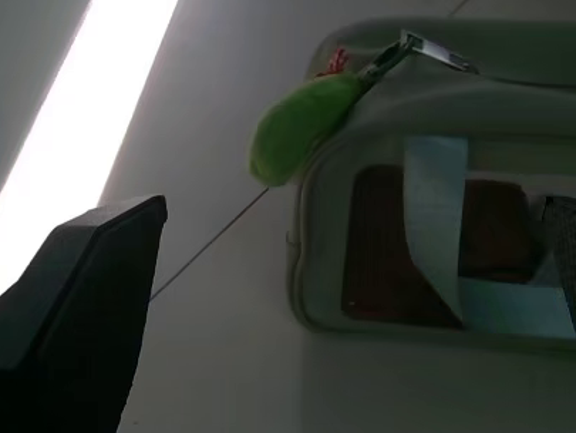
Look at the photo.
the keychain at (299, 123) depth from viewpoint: 8.5 inches
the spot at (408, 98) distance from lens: 8.4 inches
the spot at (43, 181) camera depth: 16.1 inches
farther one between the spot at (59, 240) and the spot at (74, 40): The spot at (74, 40)
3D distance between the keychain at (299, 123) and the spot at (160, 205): 4.9 inches
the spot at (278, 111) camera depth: 8.4 inches
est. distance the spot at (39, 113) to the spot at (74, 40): 4.1 inches
